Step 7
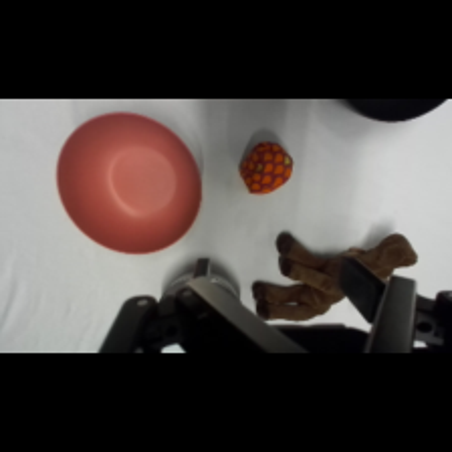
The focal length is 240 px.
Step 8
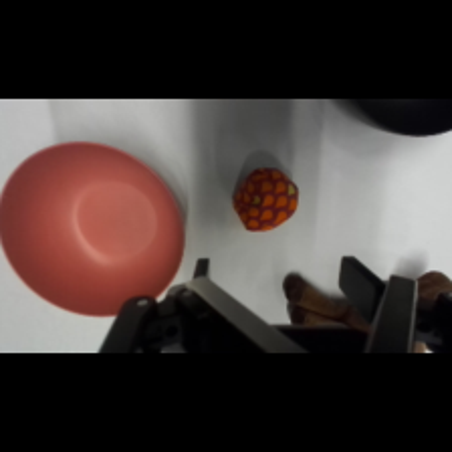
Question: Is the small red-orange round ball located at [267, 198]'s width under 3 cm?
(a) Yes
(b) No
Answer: (b)

